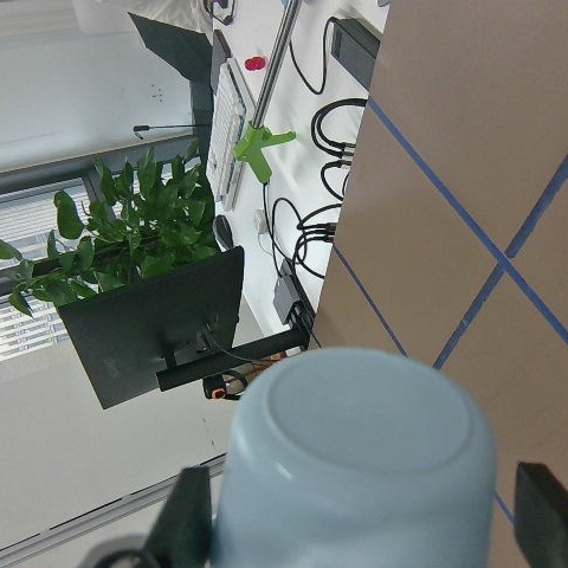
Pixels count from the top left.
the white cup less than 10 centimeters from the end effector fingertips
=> Yes.
